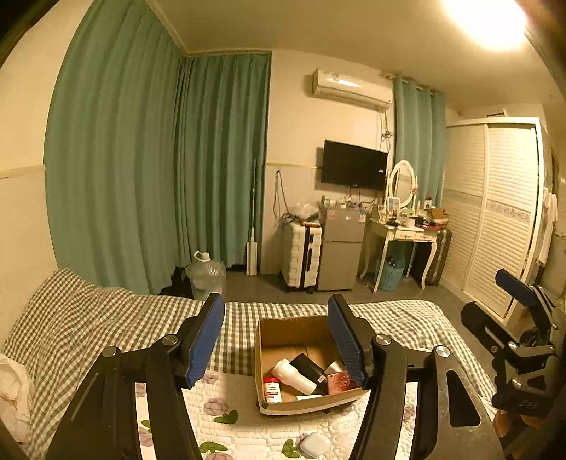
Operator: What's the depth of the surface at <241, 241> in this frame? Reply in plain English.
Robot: Roughly 8 ft.
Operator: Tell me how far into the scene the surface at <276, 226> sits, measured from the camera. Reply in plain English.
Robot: Around 7 ft.
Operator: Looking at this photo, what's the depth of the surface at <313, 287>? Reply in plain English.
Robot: I'd estimate 7 ft.
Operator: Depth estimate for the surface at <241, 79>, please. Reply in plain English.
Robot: Its depth is about 6 ft.
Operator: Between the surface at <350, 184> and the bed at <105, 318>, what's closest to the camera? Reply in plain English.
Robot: the bed at <105, 318>
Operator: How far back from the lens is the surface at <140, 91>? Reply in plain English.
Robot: The camera is 3 ft from the surface at <140, 91>.
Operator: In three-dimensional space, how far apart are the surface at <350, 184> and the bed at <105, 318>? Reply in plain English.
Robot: Best guess: 7 ft.
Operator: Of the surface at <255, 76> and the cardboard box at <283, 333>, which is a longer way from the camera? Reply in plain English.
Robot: The surface at <255, 76> is farther.
